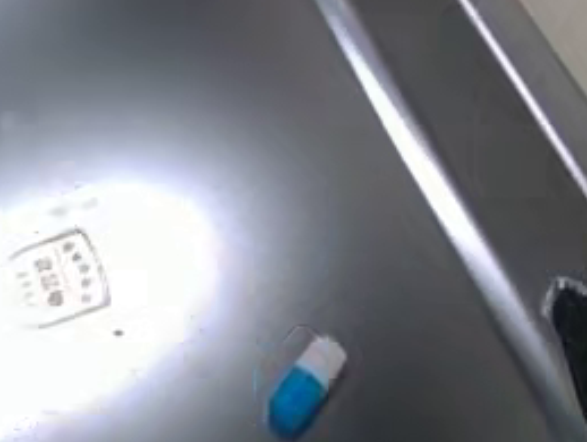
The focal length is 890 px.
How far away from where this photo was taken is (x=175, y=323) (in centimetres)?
18.9

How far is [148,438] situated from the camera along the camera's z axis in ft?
0.583

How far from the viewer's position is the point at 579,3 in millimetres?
226

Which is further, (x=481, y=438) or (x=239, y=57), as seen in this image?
(x=239, y=57)

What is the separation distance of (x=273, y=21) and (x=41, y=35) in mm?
60

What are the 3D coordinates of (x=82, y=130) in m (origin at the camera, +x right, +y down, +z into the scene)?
(-0.051, -0.022, 0.210)

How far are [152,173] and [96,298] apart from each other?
34 mm

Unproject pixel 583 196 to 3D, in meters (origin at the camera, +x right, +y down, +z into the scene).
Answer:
(0.055, -0.005, 0.177)

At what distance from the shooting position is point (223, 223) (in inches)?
7.93

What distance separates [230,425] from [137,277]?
3.9 centimetres

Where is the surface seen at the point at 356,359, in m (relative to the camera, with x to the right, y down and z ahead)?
(0.013, 0.029, 0.188)

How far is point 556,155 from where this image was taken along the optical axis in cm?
18.2

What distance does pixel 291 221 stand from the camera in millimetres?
203

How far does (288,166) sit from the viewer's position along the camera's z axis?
209mm

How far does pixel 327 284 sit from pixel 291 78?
0.183 ft

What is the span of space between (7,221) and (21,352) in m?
0.032

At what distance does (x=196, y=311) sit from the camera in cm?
19.1

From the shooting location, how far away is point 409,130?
0.702 ft

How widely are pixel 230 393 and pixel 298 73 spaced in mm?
83
